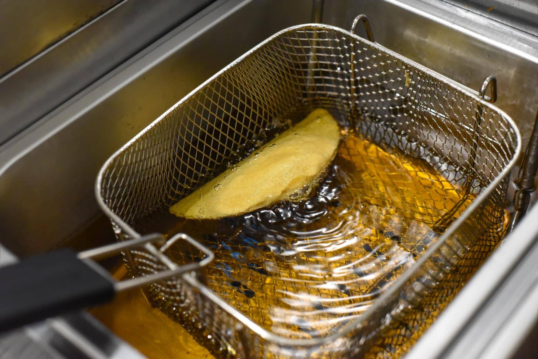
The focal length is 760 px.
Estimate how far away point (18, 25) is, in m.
0.58
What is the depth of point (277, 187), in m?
0.68
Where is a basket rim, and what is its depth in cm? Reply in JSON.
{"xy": [395, 284], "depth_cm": 48.6}
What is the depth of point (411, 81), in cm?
68.5
